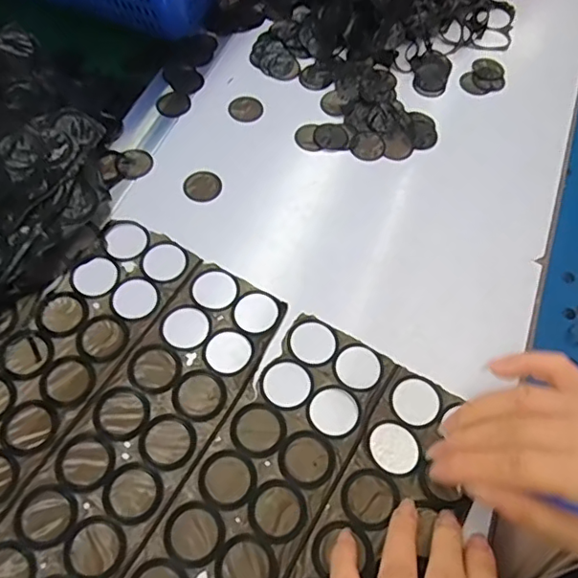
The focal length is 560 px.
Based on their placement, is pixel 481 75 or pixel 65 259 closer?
pixel 65 259

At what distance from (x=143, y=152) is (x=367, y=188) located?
6.88 inches

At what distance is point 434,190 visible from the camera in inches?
16.61

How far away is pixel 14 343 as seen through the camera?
35.1 cm

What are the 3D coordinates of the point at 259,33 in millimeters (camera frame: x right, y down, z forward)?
(-26, -227, 497)

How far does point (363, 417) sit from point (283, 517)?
74mm

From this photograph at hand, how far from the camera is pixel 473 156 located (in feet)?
1.463

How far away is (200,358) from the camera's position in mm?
354

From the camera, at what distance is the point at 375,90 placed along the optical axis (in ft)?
1.531

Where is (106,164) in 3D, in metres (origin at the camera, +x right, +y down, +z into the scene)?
(-0.137, -0.094, 0.420)

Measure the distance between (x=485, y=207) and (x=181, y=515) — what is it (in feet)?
0.980

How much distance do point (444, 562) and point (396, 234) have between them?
0.725ft

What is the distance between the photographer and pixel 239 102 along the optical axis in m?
0.456

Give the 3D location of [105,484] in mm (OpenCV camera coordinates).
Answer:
(-103, 111, 315)

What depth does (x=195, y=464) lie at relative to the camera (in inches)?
12.71

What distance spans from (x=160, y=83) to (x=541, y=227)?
0.323 metres

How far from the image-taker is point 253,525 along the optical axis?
307mm

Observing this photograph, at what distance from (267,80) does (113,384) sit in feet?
0.920

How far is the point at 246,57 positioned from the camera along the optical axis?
48.2cm

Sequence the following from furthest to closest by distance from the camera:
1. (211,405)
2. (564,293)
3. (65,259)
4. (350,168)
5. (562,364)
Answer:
(564,293), (350,168), (65,259), (211,405), (562,364)

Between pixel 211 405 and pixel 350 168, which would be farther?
pixel 350 168

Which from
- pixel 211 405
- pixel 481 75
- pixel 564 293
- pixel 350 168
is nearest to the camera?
pixel 211 405

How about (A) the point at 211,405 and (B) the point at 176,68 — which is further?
(B) the point at 176,68
